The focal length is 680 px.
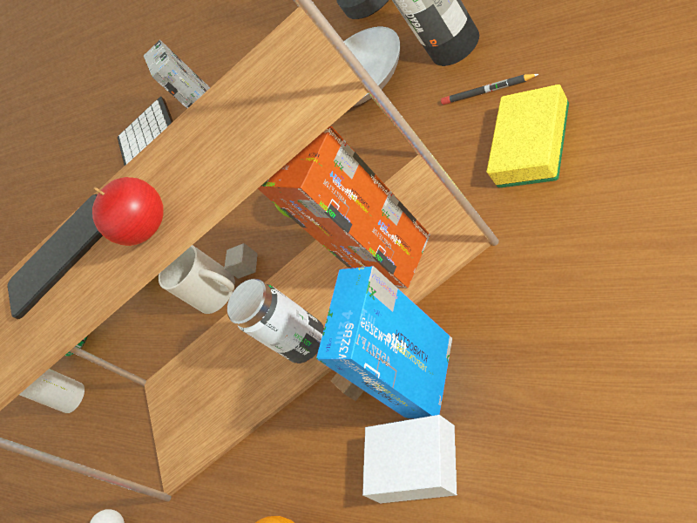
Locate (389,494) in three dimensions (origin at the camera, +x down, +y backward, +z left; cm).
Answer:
(22.6, -66.2, -4.0)

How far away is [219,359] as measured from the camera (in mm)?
926

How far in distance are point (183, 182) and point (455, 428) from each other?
367 mm

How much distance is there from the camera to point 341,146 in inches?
27.15

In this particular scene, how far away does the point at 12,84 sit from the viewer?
205.3 cm

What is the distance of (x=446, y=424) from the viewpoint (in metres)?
0.67

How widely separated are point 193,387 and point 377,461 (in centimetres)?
34.7

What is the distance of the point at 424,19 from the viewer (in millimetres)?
905

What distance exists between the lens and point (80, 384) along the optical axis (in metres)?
1.08

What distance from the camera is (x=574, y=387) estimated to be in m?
0.64

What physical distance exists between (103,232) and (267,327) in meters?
0.22

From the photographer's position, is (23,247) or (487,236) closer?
(487,236)

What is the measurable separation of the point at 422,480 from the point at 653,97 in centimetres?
48.2

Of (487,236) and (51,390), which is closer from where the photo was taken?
(487,236)

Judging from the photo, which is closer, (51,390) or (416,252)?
(416,252)

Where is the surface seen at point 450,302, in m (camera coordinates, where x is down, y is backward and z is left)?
(0.046, -0.767, -0.114)

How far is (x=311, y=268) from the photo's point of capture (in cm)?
91.3
